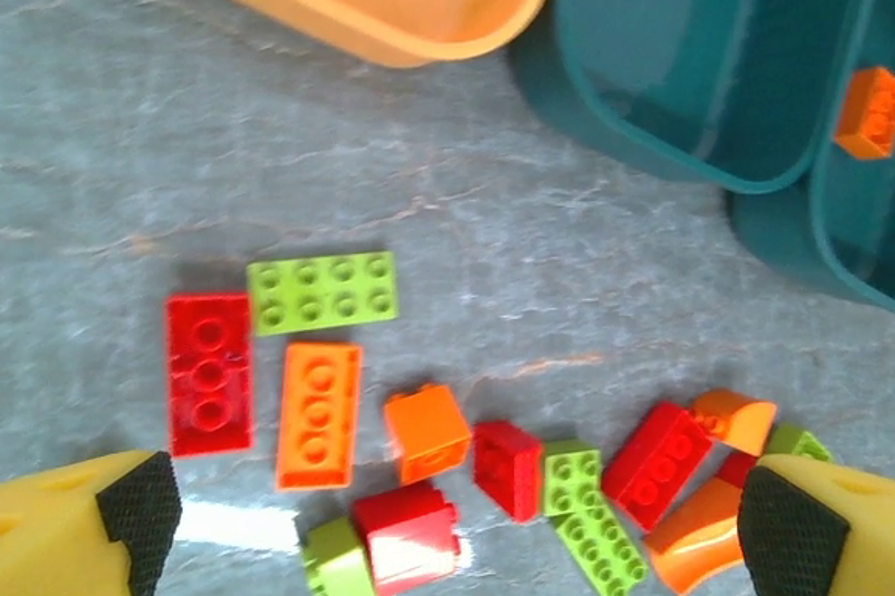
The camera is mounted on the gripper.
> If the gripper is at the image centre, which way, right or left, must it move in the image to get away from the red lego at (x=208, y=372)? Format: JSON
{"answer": "right"}
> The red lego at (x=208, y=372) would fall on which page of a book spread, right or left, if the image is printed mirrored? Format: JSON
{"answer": "right"}
